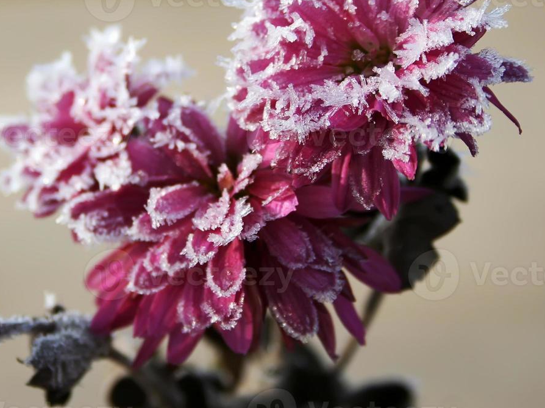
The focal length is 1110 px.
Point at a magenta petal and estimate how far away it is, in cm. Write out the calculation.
Pixel: (245, 324)
Opposite edges: (235, 351), (256, 290)
Size in pixels = sqrt((256 - 235)^2 + (351 - 290)^2) = 65 px
True size ≈ 1.0 cm
Distance from the camera = focal length * true size / size in pixels = 1110 * 1.0 / 65 = 17.1 cm
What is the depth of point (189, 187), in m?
0.175
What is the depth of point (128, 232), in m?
0.172
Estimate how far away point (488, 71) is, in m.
0.151
